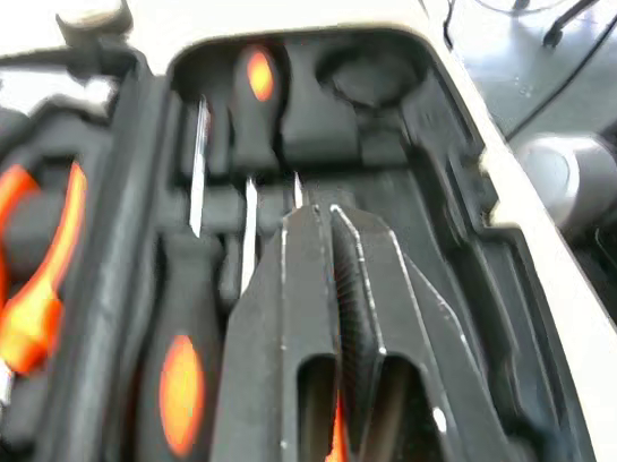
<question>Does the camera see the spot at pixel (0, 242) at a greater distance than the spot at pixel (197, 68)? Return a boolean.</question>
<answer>False</answer>
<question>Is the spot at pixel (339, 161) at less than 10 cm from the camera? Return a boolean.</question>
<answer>False</answer>
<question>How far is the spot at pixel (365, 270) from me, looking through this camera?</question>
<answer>Approximately 6.7 cm</answer>
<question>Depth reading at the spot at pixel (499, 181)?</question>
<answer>Approximately 20.8 cm</answer>
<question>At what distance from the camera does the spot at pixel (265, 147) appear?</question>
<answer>Approximately 20.2 cm</answer>
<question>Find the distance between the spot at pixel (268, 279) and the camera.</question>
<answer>Approximately 6.7 cm</answer>
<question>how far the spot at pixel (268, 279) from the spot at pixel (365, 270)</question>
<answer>Approximately 1.5 cm</answer>
